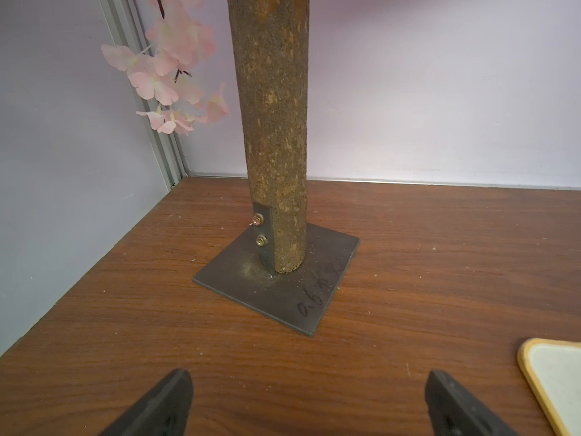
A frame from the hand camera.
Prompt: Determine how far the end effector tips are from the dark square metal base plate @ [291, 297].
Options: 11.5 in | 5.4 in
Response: 5.4 in

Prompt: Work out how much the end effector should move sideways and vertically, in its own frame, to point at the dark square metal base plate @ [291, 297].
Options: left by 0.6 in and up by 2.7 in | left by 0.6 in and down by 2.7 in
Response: left by 0.6 in and down by 2.7 in

